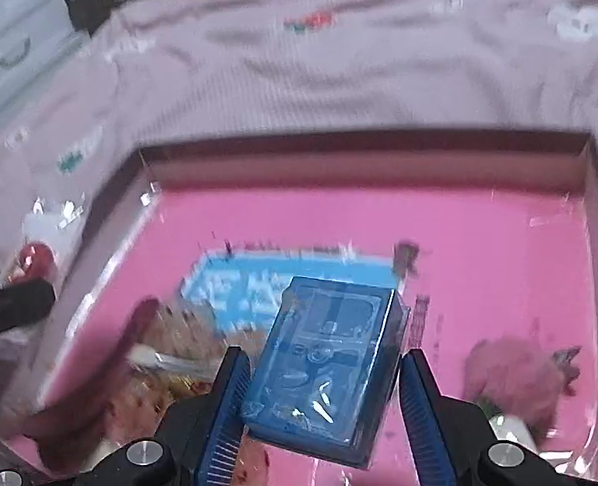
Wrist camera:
Question: Now find how far point <151, 83> is from point <42, 348>.
A: 32 centimetres
B: 11 centimetres
C: 19 centimetres
Answer: A

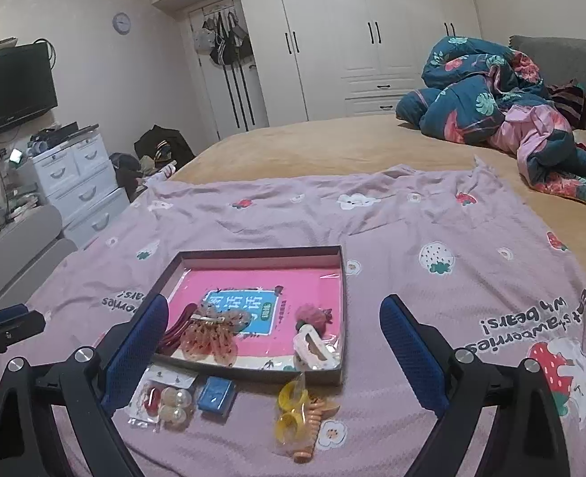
Question: Now find how far point <239, 142> is from the wide bed near <322, 138>.
A: 51 centimetres
B: 25 centimetres
C: 206 centimetres
D: 102 centimetres
Answer: A

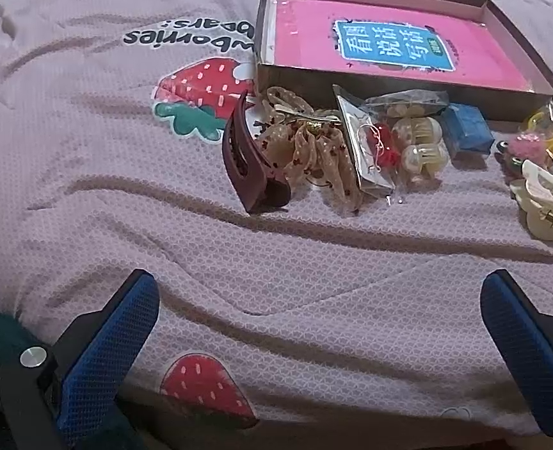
Question: Now find how far point <66, 212> is from the brown dotted scrunchie near <310, 143>.
A: 17 centimetres
B: 9 centimetres
Answer: A

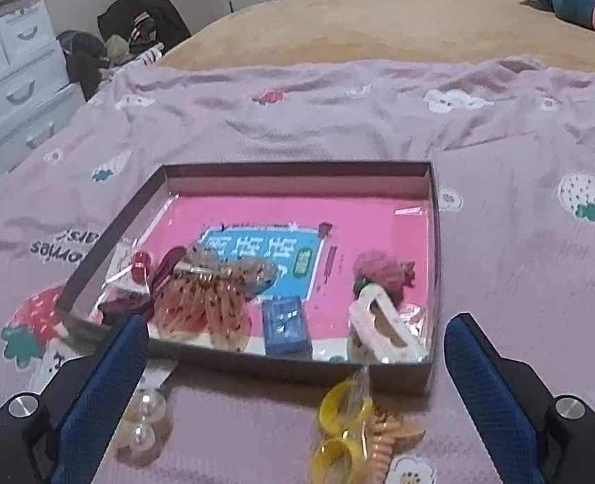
Question: Now find how far the pink floor near <349, 202> is from the dotted bow clip near <210, 299>.
A: 18 centimetres
B: 29 centimetres
Answer: A

